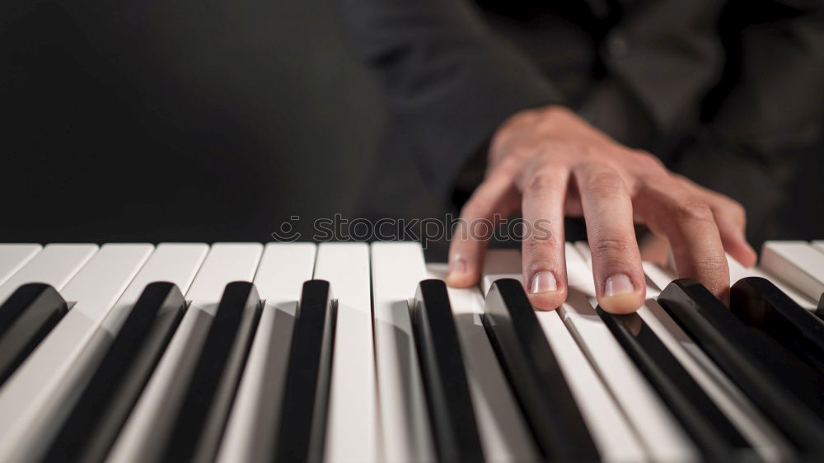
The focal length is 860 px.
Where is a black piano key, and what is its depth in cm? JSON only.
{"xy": [678, 390], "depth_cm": 25.8}
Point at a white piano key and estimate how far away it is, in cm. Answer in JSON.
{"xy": [399, 353], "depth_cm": 28.7}
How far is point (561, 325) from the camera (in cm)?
30.3
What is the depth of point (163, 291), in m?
0.303
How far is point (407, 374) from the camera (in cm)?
27.6
